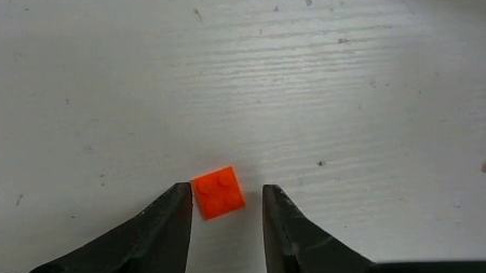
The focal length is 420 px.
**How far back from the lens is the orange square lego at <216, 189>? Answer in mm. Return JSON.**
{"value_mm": 155}

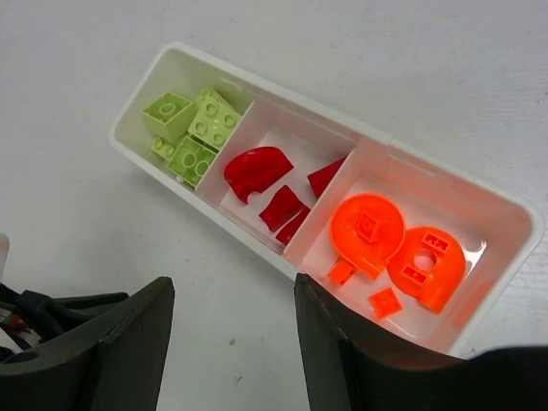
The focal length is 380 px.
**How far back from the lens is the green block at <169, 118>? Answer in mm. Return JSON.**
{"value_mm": 308}

